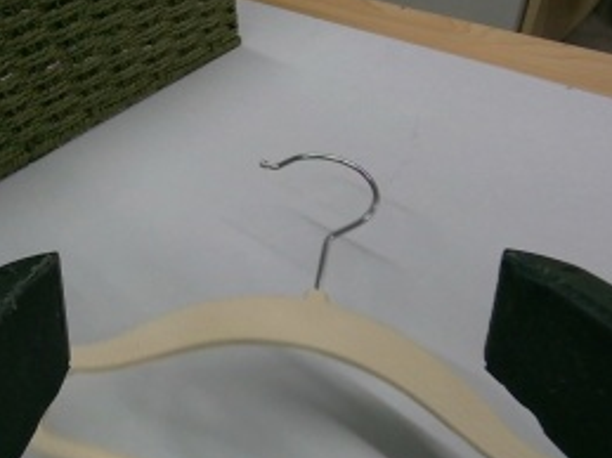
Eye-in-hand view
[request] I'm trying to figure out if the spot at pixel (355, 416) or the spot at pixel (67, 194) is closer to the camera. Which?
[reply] The spot at pixel (355, 416).
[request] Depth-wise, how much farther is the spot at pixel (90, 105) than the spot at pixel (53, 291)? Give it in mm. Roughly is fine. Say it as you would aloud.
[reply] Two hundred thirty-five millimetres.
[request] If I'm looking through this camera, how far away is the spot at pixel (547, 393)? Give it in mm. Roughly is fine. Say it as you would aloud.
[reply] Ninety-one millimetres.
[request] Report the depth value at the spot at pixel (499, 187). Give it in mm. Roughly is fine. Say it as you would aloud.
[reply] Two hundred eighty-one millimetres.
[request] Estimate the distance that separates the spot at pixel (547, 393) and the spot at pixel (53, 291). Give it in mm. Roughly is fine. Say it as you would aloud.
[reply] Eighty-six millimetres.
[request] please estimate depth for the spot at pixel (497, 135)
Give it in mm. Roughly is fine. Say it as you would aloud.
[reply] Three hundred thirteen millimetres.
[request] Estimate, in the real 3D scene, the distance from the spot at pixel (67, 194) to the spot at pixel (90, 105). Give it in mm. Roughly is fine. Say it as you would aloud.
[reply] Seventy-one millimetres.
